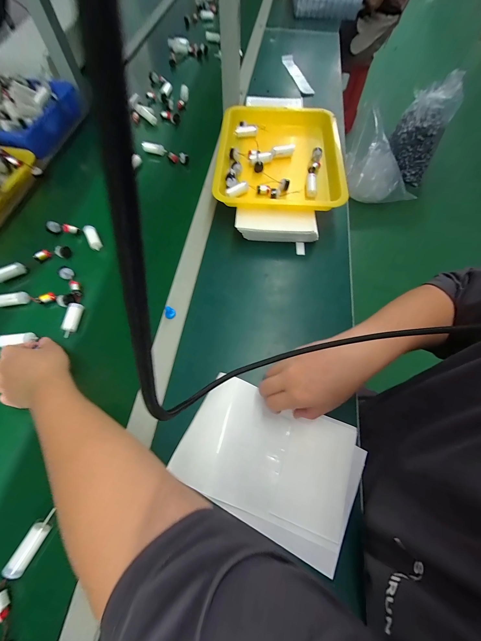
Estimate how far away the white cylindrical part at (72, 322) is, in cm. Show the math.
Opposite edges: (77, 303), (66, 338)
Real size: about 6.3 cm
Apparent size = sqrt((77 - 66)^2 + (338 - 303)^2) = 37 px
Focal length: about 250 px
Depth = focal length * real size / apparent size = 250 * 6.3 / 37 = 42.6 cm
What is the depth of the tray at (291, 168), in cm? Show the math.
Opposite edges: (215, 165), (344, 165)
Real size: about 28.3 cm
Apparent size = 344 - 215 = 129 px
Depth = focal length * real size / apparent size = 250 * 28.3 / 129 = 54.8 cm
